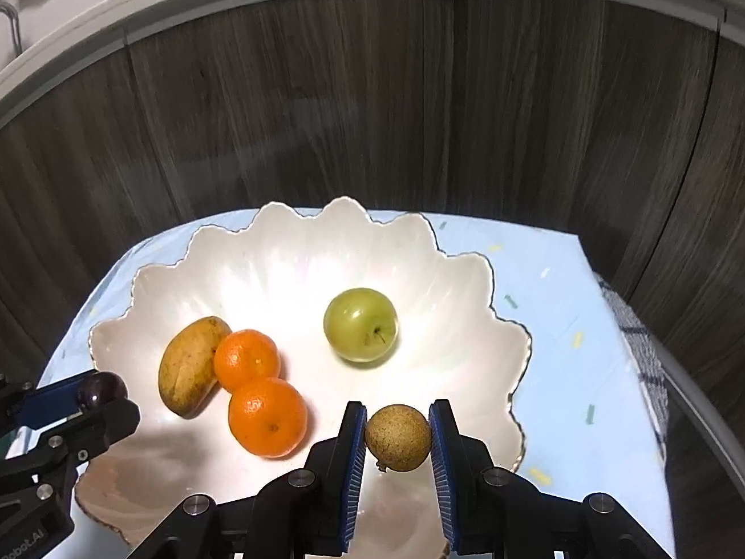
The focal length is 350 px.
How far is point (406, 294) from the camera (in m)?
0.253
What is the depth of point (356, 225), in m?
0.265
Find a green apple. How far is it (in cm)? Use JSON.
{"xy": [360, 324], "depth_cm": 21.3}
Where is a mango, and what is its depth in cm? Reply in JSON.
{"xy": [189, 365], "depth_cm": 20.5}
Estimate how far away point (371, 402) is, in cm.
22.2
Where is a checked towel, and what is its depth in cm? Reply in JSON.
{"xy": [643, 360], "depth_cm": 23.6}
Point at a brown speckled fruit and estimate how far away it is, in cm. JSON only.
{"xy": [397, 437], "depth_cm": 10.2}
